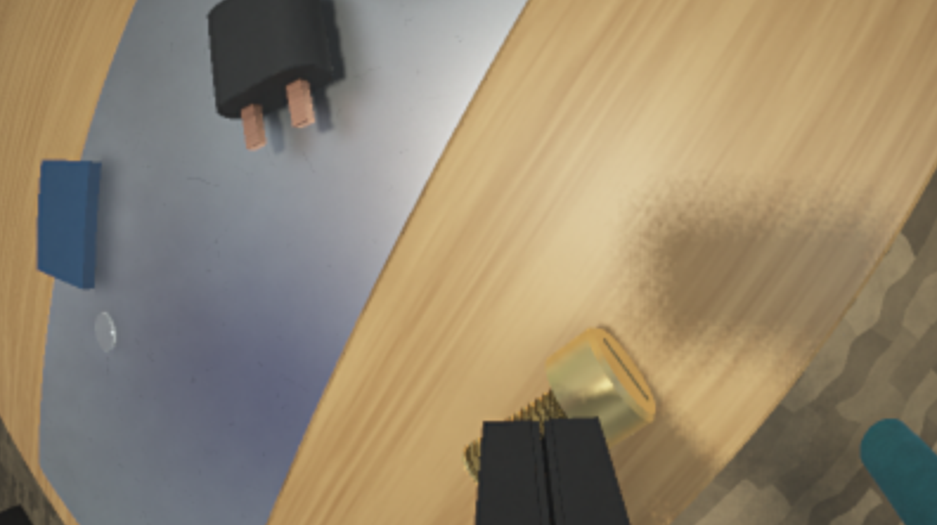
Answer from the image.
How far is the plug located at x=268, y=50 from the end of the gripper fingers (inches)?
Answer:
5.6 in
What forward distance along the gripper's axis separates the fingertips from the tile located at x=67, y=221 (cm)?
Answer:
14.7 cm
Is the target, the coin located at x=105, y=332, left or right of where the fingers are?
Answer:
left
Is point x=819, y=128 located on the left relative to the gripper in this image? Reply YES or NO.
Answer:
NO
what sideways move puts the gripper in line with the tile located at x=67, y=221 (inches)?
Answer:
9.2 in left
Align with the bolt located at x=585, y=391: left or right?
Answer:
right
